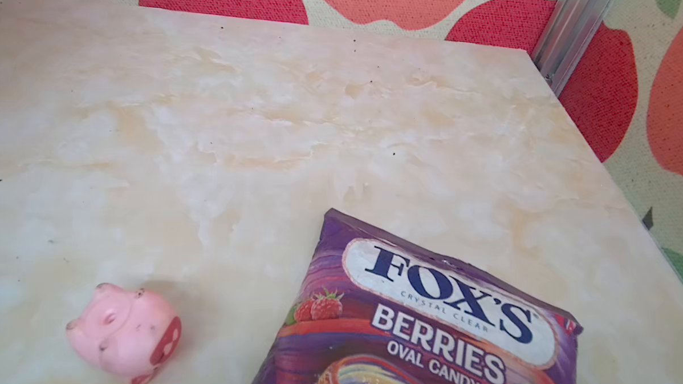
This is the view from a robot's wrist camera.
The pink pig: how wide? 4.0 centimetres
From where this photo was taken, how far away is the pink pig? 14.7 centimetres
